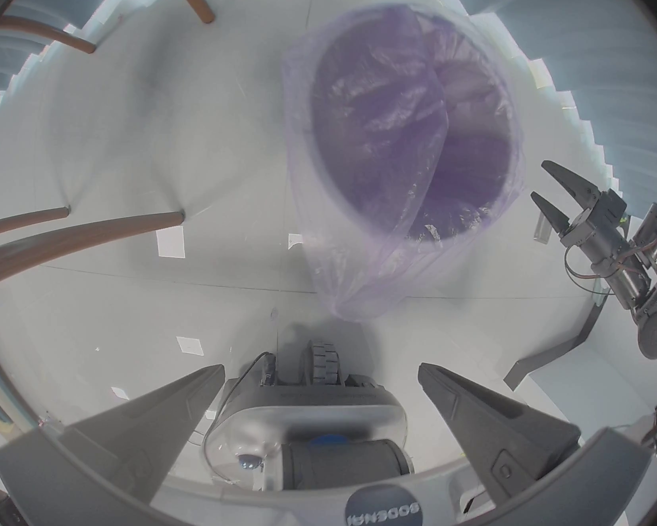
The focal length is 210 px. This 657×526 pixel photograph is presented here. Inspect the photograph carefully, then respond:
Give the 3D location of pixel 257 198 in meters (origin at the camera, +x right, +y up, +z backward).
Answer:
(-0.132, 0.120, -0.361)

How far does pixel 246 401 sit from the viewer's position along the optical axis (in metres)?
0.308

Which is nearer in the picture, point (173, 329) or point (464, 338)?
point (173, 329)

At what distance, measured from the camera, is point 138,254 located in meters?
0.347

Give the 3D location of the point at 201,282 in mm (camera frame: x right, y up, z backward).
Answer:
(-274, -40, -396)

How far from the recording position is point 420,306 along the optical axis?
51.3cm

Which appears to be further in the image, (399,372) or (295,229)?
(399,372)

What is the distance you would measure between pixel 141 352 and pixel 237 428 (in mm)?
415

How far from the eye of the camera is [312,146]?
0.140 meters

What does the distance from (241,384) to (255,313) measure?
16.9 cm

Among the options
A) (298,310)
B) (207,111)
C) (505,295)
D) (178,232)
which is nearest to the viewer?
(207,111)

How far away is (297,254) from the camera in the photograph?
41.2 centimetres

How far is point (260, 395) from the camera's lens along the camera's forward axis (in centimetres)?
31.9

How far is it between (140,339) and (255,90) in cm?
66.3

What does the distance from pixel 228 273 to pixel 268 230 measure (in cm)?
12.7

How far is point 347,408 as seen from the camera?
31.2 centimetres

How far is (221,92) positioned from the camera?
27.8cm

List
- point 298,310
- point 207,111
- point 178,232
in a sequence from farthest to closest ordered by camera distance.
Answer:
point 298,310 → point 178,232 → point 207,111

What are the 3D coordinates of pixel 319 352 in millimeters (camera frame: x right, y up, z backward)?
(-19, -197, -431)

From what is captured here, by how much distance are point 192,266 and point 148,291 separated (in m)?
0.149

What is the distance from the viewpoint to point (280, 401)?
0.305m

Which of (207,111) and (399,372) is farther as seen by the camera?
(399,372)

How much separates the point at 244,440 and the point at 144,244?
1.437 ft
